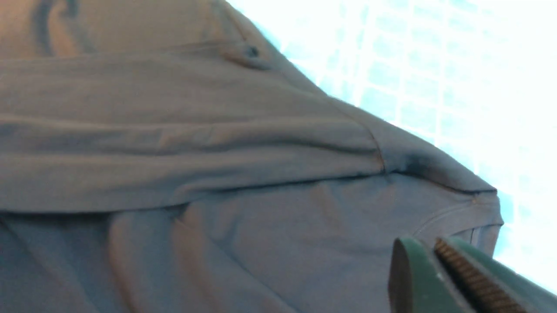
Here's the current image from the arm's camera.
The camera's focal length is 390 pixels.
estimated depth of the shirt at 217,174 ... 37.0 cm
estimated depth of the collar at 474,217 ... 42.4 cm
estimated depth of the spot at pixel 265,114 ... 41.0 cm
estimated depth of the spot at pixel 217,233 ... 34.7 cm
